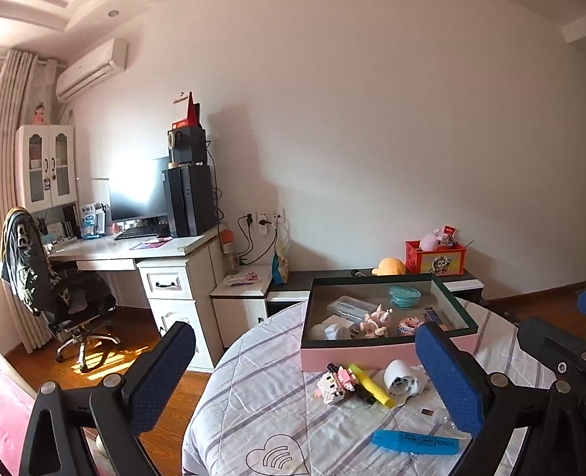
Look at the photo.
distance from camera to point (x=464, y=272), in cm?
Point (x=464, y=272) is at a depth of 134 centimeters.

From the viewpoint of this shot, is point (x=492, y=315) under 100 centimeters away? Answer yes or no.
yes

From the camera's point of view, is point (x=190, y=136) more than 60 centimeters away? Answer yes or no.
yes

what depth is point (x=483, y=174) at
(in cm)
The camera sees point (x=483, y=174) at a depth of 138 centimeters.

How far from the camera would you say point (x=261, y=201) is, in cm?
Point (x=261, y=201) appears at a camera distance of 158 centimeters.

